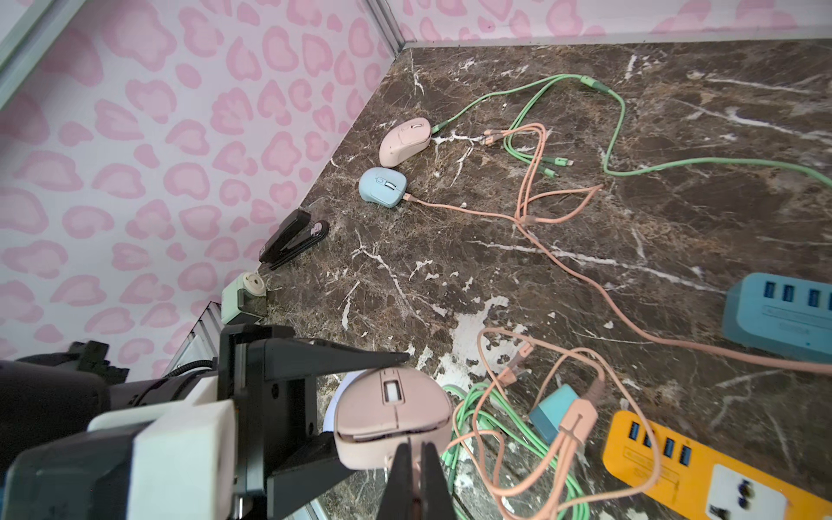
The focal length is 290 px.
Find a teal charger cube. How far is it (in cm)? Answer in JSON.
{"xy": [547, 414], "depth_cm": 25.7}
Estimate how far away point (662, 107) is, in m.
0.346
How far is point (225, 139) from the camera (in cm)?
57.4
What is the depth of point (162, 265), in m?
0.581
